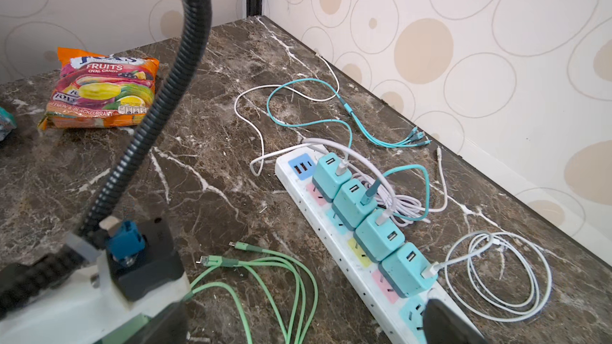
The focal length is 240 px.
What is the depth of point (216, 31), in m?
0.524
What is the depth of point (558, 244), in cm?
38.2
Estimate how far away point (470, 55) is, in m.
0.401
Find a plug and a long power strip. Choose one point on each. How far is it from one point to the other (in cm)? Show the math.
Plug: pixel (404, 267), depth ≈ 23.4 cm
Long power strip: pixel (396, 311), depth ≈ 25.0 cm
Difference in the image plane ≈ 4.9 cm
Depth difference = 25.0 - 23.4 = 1.6 cm
Straight-line distance = √(difference in the image plane² + depth difference²) = √(4.9² + 1.6²) = 5.2 cm
